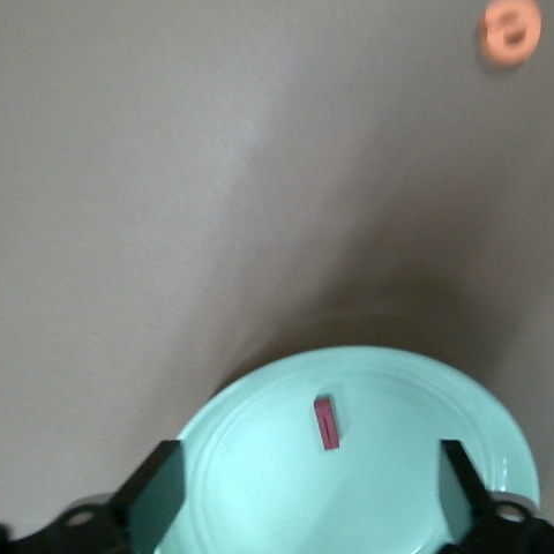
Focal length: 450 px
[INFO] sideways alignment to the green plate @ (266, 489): Left 0.030 meters
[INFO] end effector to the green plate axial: 0.072 meters
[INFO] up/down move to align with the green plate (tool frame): Down 0.057 meters
